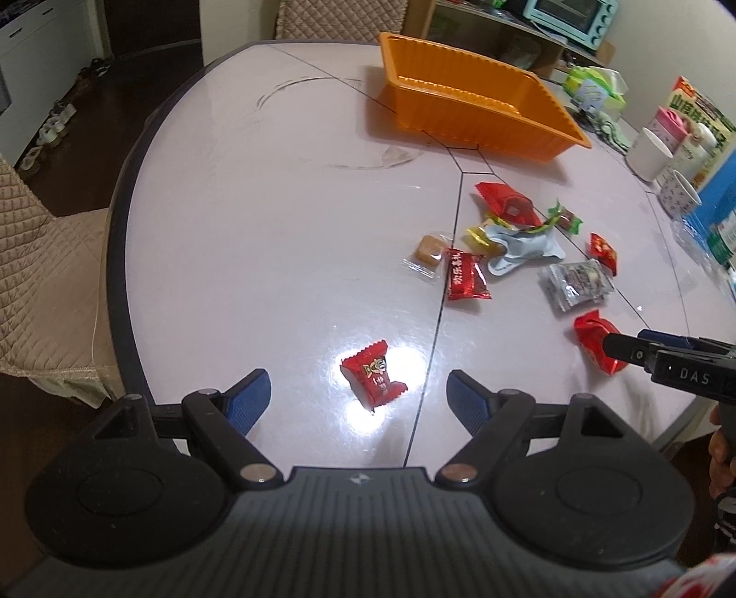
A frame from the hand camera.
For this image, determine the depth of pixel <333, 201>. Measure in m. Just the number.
0.298
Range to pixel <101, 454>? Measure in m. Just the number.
0.054
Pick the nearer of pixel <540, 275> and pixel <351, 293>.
pixel <351, 293>
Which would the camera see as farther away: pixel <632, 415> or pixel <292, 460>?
pixel <632, 415>
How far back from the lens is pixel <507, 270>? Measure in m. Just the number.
0.277
